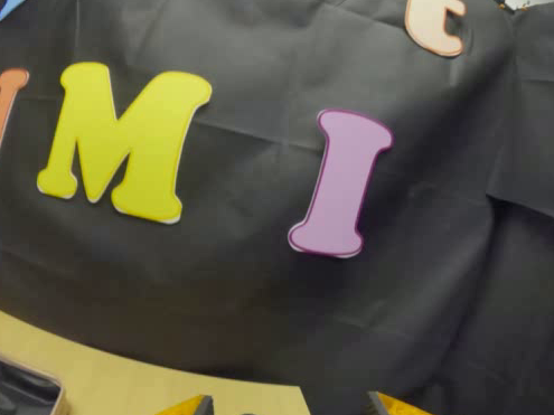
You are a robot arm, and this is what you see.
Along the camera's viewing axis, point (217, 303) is 27.1 inches out.
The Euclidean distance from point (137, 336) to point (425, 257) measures 27.5 inches.
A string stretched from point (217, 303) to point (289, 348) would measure 8.2 inches.
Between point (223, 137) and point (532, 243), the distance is 29.8 inches.
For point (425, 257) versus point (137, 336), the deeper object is point (425, 257).
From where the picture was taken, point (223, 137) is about 25.9 inches away.
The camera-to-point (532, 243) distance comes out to 27.2 inches.
